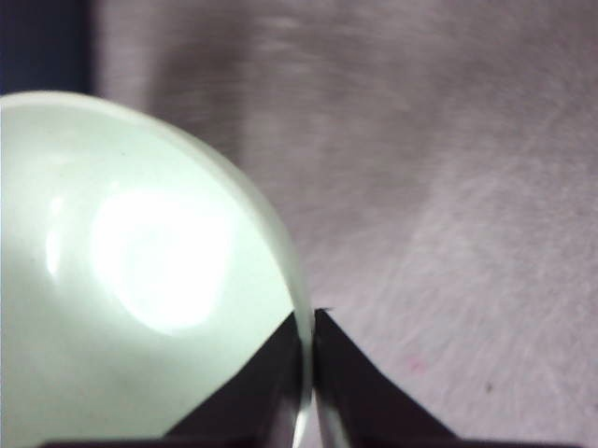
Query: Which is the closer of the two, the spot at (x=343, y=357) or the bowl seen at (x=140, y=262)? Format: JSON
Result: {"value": "spot at (x=343, y=357)"}
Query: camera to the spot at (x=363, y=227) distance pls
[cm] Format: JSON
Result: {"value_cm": 20.4}
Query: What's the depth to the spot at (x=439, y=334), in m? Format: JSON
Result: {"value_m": 0.211}
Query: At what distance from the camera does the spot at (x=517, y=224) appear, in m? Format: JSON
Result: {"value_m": 0.192}
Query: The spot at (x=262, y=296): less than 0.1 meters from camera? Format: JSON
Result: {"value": false}
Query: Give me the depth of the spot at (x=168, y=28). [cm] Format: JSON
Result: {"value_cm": 19.7}
